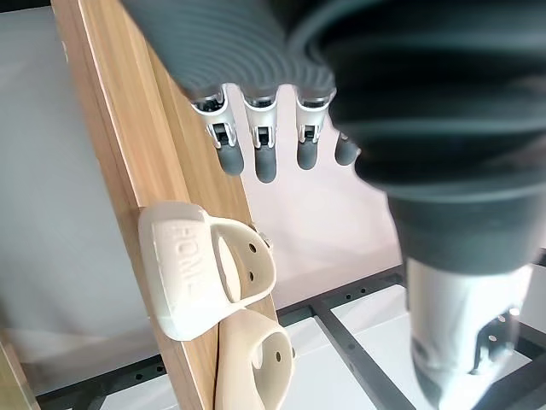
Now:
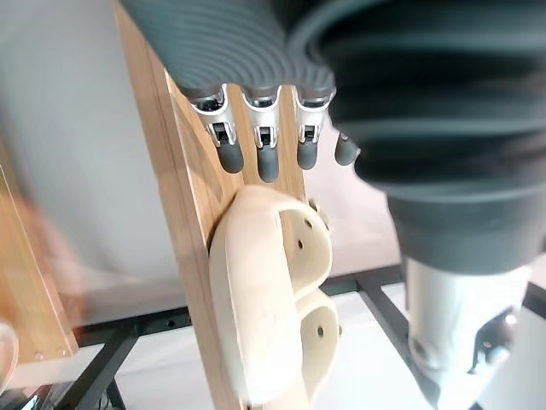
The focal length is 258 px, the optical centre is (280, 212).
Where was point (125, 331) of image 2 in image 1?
[92, 392]
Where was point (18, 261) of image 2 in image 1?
out of view
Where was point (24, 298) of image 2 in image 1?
out of view
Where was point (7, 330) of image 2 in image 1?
out of view
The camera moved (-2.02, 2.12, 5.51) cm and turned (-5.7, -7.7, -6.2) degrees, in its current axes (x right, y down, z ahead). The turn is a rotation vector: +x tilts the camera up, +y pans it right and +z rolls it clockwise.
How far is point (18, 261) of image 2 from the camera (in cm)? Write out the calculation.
In image 1: out of view, so can't triangulate
Depth by eye: about 32.6 cm
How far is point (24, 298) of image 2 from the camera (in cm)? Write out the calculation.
In image 1: out of view, so can't triangulate
Depth by eye: about 33.5 cm
